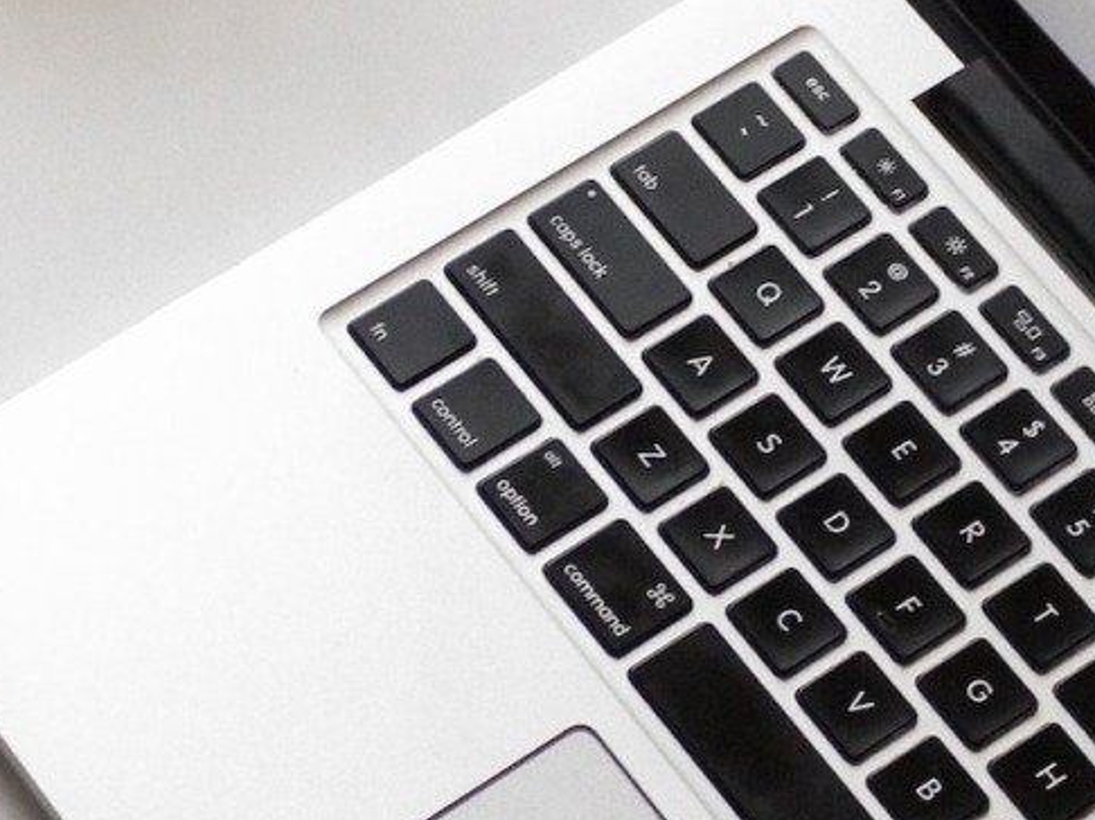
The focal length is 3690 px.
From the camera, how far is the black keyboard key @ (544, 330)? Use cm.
Around 69.1cm.
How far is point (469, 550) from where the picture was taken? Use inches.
Close to 26.7in.
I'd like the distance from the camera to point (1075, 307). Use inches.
Estimated at 27.6in.
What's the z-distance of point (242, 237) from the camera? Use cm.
Estimated at 72.2cm.
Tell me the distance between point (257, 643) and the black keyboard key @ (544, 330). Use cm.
Close to 8.1cm.
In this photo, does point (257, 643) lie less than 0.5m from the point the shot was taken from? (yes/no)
No.
